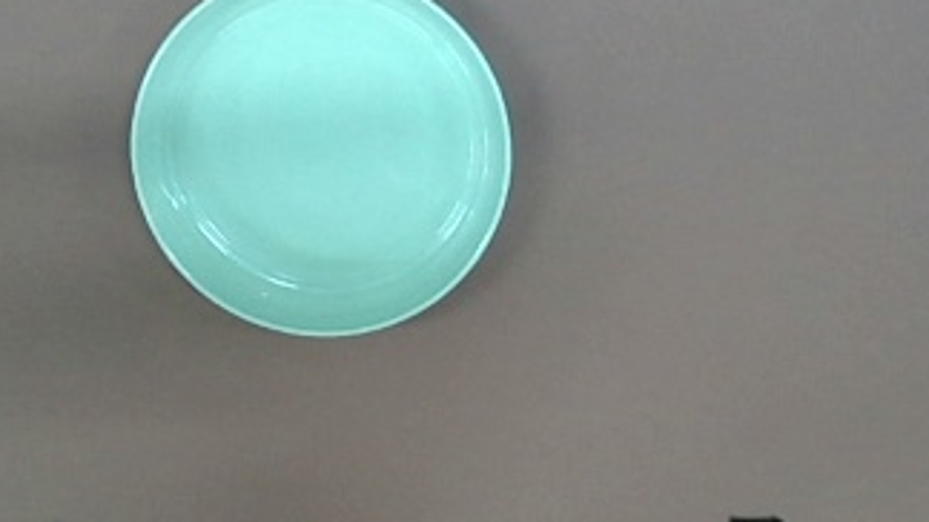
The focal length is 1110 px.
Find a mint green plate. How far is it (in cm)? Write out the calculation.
Position in the image: (316, 133)
Edges: (133, 149), (508, 149)
Apparent size = 508 − 133 = 375 px
Real size ≈ 19.7 cm
Distance from the camera = focal length × real size ÷ apparent size = 1110 × 19.7 ÷ 375 = 58.3 cm
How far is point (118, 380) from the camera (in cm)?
62.8
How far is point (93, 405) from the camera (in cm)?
63.0
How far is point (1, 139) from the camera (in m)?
0.604
